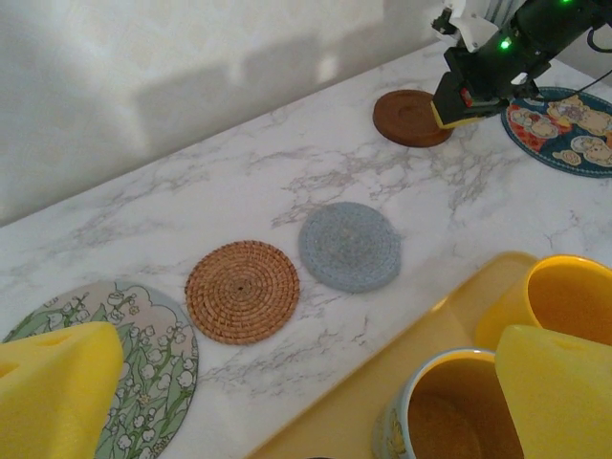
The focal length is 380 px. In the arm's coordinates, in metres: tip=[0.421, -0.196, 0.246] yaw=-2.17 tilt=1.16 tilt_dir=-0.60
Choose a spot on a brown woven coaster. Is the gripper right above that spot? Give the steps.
Brown woven coaster: at (243, 289)
Spot straight below the gripper: (306, 452)
Error right in the picture ~ -0.062 m
Error up in the picture ~ 0.133 m
Picture right, in the arm's axes = (cos(yaw), sin(yaw)) = (cos(-2.17), sin(-2.17)) = (-0.564, -0.826)
Picture up, in the arm's axes = (-sin(yaw), cos(yaw)) = (0.826, -0.564)
Move = error right * picture right + error up * picture up = -0.062 * (-0.564, -0.826) + 0.133 * (0.826, -0.564) = (0.145, -0.024) m
New position = tip + move = (0.421, -0.196) + (0.145, -0.024) = (0.566, -0.220) m
Distance to move = sqrt(0.145**2 + (-0.024)**2) = 0.147 m
Lined up (within 0.02 m)? 0.147 >= 0.02, so no
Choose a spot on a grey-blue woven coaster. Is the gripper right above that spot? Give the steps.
Grey-blue woven coaster: at (349, 244)
Spot straight below the gripper: (306, 452)
Error right in the picture ~ 0.041 m
Error up in the picture ~ 0.185 m
Picture right, in the arm's axes = (cos(yaw), sin(yaw)) = (cos(-2.17), sin(-2.17)) = (-0.564, -0.826)
Picture up, in the arm's axes = (-sin(yaw), cos(yaw)) = (0.826, -0.564)
Move = error right * picture right + error up * picture up = 0.041 * (-0.564, -0.826) + 0.185 * (0.826, -0.564) = (0.130, -0.138) m
New position = tip + move = (0.421, -0.196) + (0.130, -0.138) = (0.551, -0.334) m
Distance to move = sqrt(0.130**2 + (-0.138)**2) = 0.190 m
Lined up (within 0.02 m)? 0.190 >= 0.02, so no
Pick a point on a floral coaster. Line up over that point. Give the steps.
Floral coaster: at (154, 394)
Spot straight below the gripper: (306, 452)
Error right in the picture ~ -0.124 m
Error up in the picture ~ 0.039 m
Picture right, in the arm's axes = (cos(yaw), sin(yaw)) = (cos(-2.17), sin(-2.17)) = (-0.564, -0.826)
Picture up, in the arm's axes = (-sin(yaw), cos(yaw)) = (0.826, -0.564)
Move = error right * picture right + error up * picture up = -0.124 * (-0.564, -0.826) + 0.039 * (0.826, -0.564) = (0.102, 0.080) m
New position = tip + move = (0.421, -0.196) + (0.102, 0.080) = (0.523, -0.116) m
Distance to move = sqrt(0.102**2 + 0.080**2) = 0.130 m
Lined up before moving (within 0.02 m)? 0.130 >= 0.02, so no
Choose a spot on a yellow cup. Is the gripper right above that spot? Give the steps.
Yellow cup: at (564, 295)
Spot straight below the gripper: (306, 452)
Error right in the picture ~ 0.197 m
Error up in the picture ~ 0.100 m
Picture right, in the arm's axes = (cos(yaw), sin(yaw)) = (cos(-2.17), sin(-2.17)) = (-0.564, -0.826)
Picture up, in the arm's axes = (-sin(yaw), cos(yaw)) = (0.826, -0.564)
Move = error right * picture right + error up * picture up = 0.197 * (-0.564, -0.826) + 0.100 * (0.826, -0.564) = (-0.029, -0.219) m
New position = tip + move = (0.421, -0.196) + (-0.029, -0.219) = (0.392, -0.415) m
Distance to move = sqrt((-0.029)**2 + (-0.219)**2) = 0.221 m
Lined up (within 0.02 m)? 0.221 >= 0.02, so no
